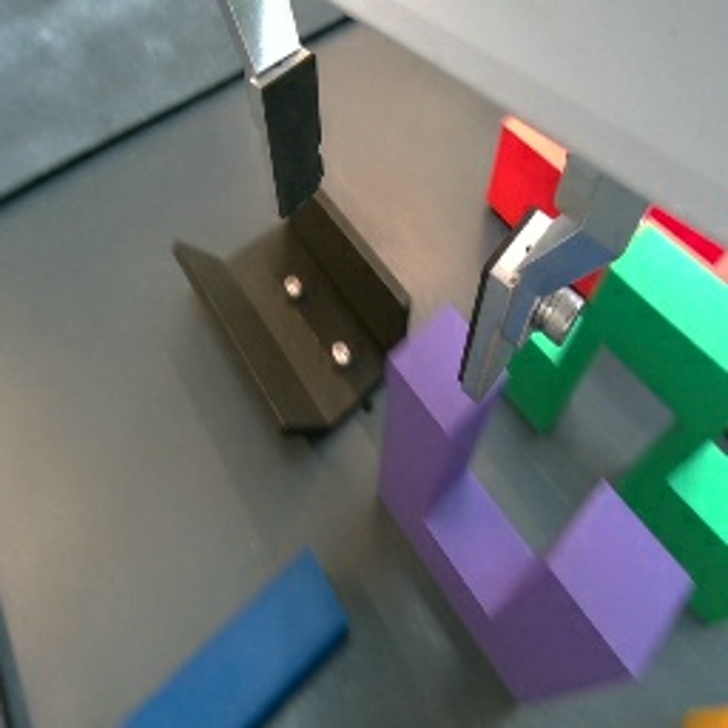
Question: How far away from the viewer does point (49,700) sit in cm? Format: JSON
Answer: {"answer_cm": 20.1}

Question: Which sits in front relative to the camera, point (328,510) or point (163,132)? Format: JSON
Answer: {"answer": "point (328,510)"}

Question: what is distance of point (433,365) to the camera
In cm, please. Format: JSON
Answer: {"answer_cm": 15.7}

Question: how far apart point (328,510) and point (433,365)
In cm, please. Format: JSON
Answer: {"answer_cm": 10.8}

